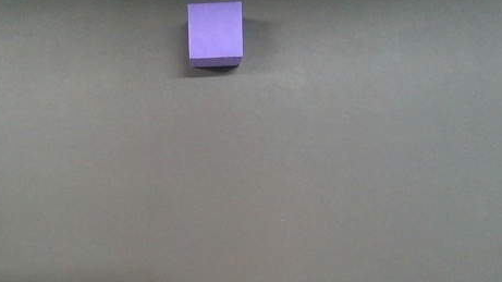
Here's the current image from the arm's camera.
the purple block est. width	6.2 cm
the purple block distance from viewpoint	47.1 cm
